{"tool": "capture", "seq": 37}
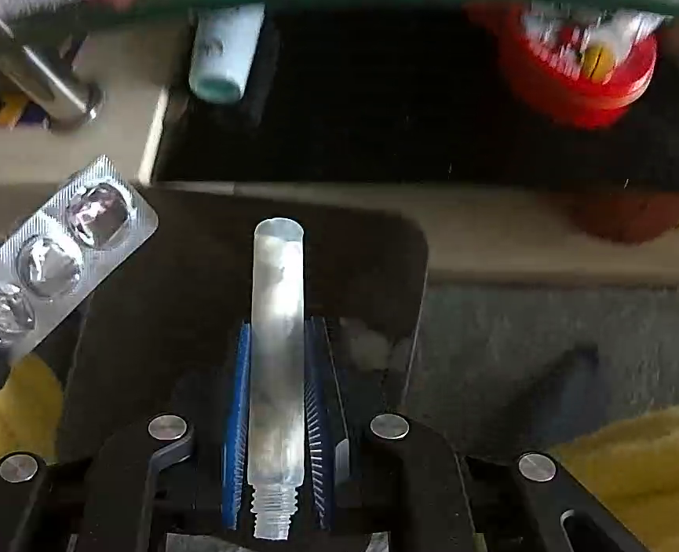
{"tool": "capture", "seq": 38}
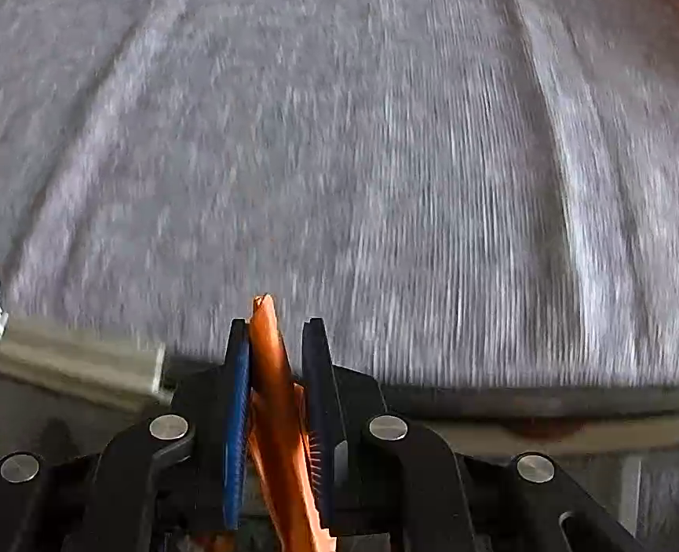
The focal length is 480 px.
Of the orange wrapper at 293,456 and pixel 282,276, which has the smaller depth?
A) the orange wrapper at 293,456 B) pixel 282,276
A)
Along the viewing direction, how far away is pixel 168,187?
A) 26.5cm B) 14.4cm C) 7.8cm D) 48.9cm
A)
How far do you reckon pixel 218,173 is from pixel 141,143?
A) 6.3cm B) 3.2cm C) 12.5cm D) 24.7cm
A)
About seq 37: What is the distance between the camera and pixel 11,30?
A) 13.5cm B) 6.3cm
A)
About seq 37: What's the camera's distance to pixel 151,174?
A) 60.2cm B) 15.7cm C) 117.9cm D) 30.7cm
D)
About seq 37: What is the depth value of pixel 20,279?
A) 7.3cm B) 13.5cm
B)
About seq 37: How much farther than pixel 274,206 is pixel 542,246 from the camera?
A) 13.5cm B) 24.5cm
A)
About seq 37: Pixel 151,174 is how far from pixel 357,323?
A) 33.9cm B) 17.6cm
B)
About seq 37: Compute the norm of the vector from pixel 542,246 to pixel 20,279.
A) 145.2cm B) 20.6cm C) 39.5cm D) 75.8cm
C)
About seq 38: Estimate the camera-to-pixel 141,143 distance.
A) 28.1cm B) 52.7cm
A)
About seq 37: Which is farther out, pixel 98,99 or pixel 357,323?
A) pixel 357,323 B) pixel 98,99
B)
